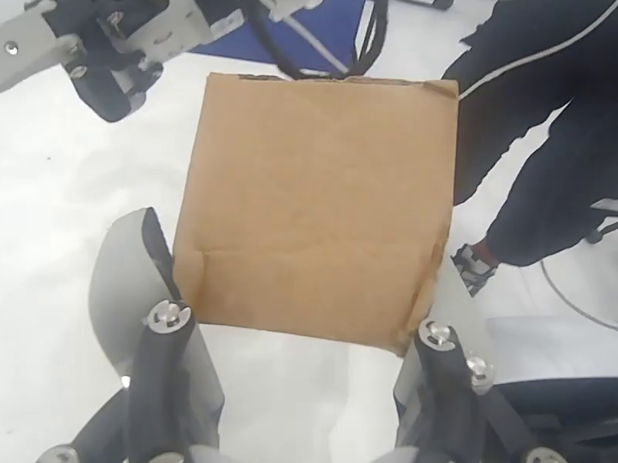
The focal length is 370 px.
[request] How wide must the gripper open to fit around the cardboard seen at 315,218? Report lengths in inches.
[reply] 3.1 inches.
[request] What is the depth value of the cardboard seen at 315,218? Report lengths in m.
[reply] 0.108 metres.
